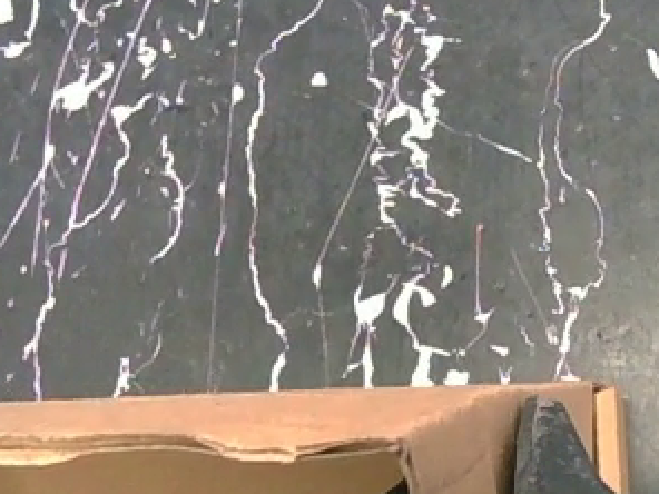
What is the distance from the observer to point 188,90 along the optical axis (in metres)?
0.325

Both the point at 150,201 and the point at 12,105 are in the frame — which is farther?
the point at 12,105

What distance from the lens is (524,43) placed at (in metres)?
0.286

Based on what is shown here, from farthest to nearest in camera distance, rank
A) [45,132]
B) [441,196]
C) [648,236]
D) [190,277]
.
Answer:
[45,132] → [190,277] → [441,196] → [648,236]

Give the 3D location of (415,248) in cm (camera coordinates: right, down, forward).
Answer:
(2.6, 0.0, 28.4)

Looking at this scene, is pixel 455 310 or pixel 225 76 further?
pixel 225 76

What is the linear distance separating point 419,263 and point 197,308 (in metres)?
0.070

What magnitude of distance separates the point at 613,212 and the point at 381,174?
0.231 ft

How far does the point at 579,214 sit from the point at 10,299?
180 millimetres

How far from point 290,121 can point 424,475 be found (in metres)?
0.225

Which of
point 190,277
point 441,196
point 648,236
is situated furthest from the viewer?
point 190,277

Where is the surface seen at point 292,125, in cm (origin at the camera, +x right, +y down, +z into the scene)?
(-0.9, -3.7, 30.8)

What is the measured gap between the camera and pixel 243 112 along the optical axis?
1.034 ft

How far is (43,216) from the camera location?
33.3 centimetres

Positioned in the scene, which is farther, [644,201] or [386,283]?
[386,283]

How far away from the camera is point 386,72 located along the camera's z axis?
0.985 feet

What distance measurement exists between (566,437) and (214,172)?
0.689 ft

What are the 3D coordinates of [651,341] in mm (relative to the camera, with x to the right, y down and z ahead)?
(87, 25, 251)

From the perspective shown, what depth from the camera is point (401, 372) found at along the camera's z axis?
276 mm

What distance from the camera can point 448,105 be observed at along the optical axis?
0.290 m

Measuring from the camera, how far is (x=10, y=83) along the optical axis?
350mm

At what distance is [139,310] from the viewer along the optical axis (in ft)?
1.025

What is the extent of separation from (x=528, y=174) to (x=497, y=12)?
52 millimetres
